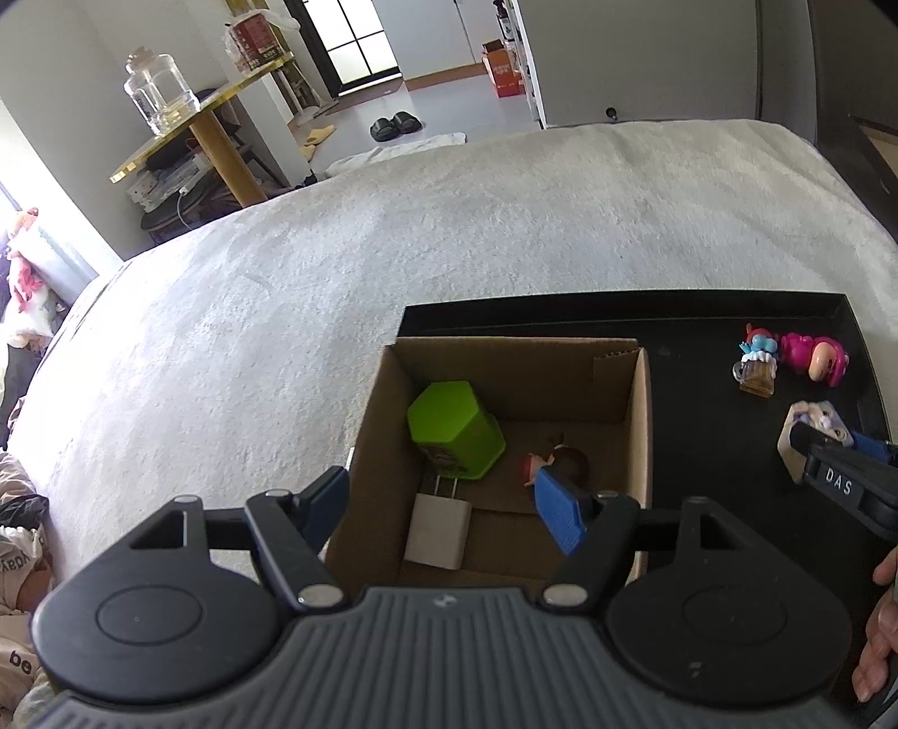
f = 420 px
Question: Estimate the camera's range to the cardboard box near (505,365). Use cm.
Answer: 24.6cm

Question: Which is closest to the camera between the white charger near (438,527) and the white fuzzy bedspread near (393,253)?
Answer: the white charger

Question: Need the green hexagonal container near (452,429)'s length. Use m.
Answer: 0.069m

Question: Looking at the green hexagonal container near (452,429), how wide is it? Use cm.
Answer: 4.7cm

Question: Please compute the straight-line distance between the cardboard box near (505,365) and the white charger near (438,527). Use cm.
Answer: 11.2cm

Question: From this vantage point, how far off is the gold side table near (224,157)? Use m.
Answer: 0.864m

